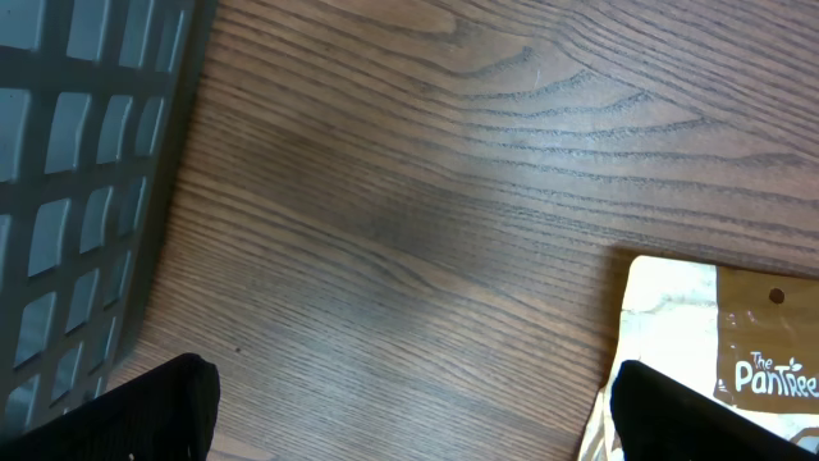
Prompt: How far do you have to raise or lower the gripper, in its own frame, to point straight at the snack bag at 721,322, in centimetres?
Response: It's 5.3 centimetres down.

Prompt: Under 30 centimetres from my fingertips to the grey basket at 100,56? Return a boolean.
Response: true

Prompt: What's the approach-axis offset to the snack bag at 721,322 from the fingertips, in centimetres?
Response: Around 8.8 centimetres to go.

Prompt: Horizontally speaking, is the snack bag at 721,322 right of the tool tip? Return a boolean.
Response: true

